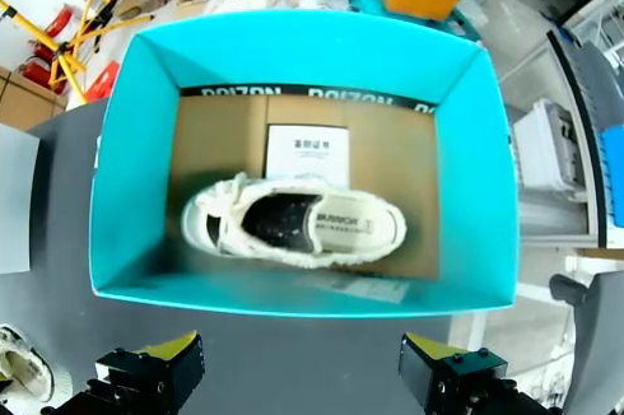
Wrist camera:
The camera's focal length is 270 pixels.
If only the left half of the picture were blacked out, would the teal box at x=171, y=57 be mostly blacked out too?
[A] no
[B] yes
[B] yes
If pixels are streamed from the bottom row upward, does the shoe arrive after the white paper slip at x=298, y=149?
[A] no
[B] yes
[A] no
